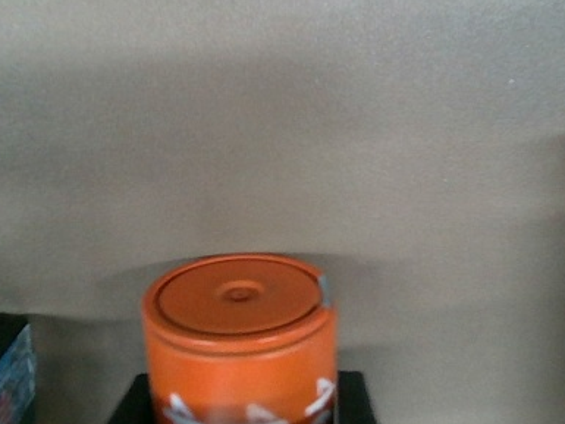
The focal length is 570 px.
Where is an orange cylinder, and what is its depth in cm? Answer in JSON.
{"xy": [241, 327], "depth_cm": 12.1}
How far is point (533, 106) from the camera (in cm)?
14.8
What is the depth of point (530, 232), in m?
0.159
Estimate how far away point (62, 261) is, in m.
0.151
